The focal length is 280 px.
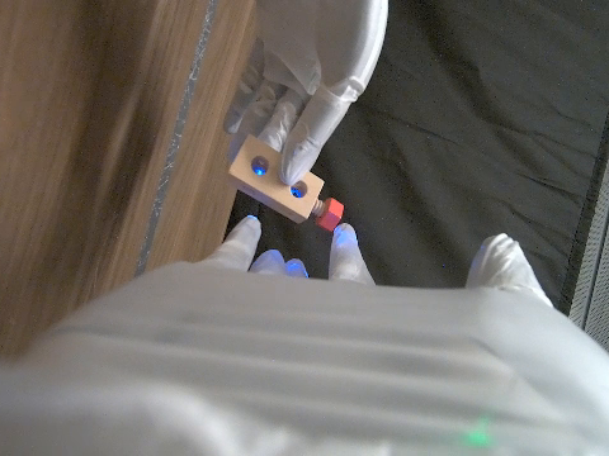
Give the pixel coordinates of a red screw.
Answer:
[330, 212]

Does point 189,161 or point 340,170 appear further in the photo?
point 340,170

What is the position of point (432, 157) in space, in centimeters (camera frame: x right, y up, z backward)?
(29.6, 15.0, -62.2)

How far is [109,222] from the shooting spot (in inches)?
11.78

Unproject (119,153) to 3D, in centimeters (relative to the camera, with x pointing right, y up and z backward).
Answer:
(-16.8, 6.3, -28.9)

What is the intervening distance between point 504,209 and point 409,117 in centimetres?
30.1

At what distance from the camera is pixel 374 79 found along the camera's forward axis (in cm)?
63.9

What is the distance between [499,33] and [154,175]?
0.781 m

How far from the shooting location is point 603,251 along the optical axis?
107.4cm

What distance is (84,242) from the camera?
0.277m

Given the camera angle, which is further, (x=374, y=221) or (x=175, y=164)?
(x=374, y=221)

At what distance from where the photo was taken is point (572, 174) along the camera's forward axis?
605 millimetres

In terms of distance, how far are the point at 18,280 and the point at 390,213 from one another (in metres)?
0.562

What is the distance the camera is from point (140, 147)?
31.2cm

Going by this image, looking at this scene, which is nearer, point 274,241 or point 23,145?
point 23,145

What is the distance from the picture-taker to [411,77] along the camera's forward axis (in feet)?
2.083

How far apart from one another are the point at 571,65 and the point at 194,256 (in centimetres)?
92.7

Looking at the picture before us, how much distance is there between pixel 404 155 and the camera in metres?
0.626
